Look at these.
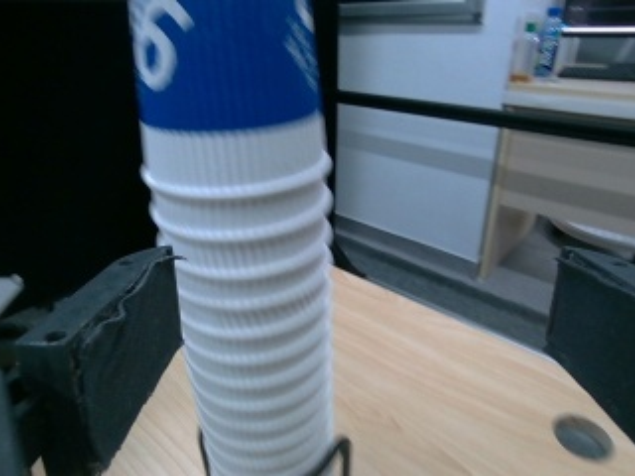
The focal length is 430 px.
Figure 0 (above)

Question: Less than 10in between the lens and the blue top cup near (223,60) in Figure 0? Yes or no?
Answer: Yes

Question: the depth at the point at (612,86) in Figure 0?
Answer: 51.8in

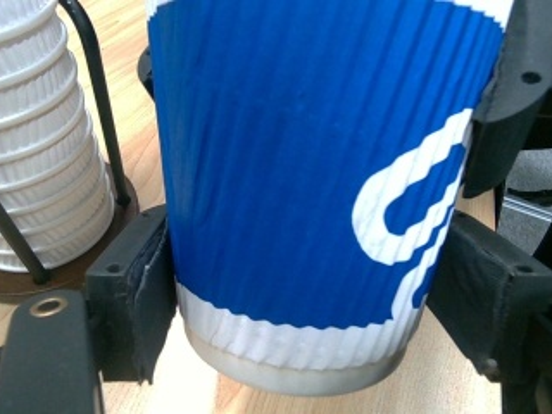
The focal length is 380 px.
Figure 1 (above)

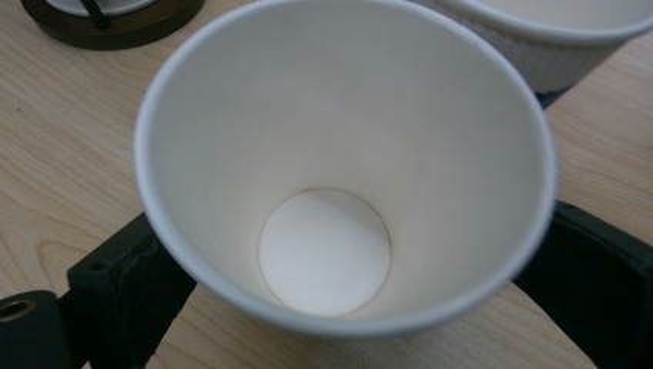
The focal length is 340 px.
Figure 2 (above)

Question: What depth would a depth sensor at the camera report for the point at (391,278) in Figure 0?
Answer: 69.4in

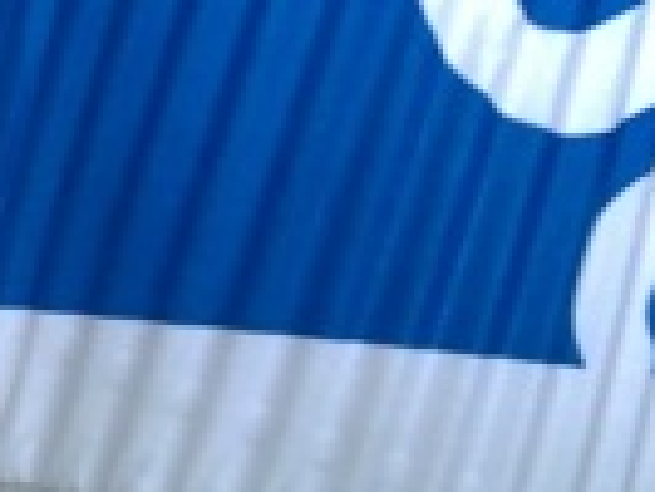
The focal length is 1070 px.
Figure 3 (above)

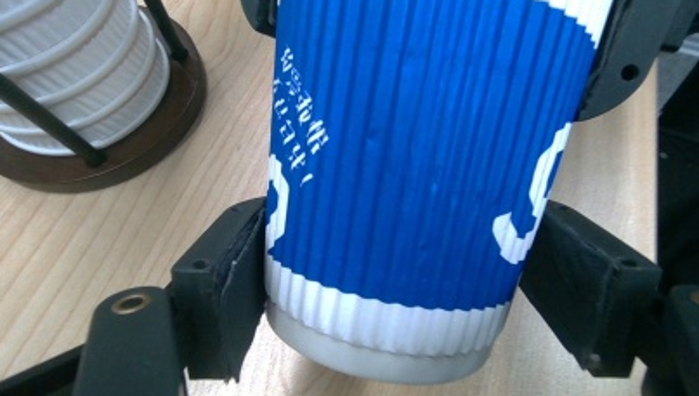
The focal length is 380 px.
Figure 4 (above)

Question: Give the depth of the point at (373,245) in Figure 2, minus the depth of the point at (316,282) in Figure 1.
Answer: 2.7in

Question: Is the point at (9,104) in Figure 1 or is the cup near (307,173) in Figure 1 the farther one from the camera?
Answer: The point at (9,104) in Figure 1

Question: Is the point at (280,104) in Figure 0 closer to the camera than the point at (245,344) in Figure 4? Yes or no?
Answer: No

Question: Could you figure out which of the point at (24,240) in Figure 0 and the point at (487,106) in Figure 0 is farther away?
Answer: The point at (487,106) in Figure 0

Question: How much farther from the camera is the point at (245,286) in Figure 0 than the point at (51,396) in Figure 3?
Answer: 4.7in

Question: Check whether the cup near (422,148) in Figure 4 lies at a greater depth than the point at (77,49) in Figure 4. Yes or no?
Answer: No

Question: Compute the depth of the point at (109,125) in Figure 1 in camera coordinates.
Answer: 7.4in

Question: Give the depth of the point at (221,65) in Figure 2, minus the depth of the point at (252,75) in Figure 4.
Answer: -4.9in

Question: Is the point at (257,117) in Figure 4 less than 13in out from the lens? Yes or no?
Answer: Yes

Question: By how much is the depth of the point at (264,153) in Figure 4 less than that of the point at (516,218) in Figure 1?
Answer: 38.0in

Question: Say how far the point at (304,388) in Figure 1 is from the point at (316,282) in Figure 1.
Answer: 1.0in

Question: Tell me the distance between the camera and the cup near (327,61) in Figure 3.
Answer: 2.2in

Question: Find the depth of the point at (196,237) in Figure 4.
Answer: 6.3in

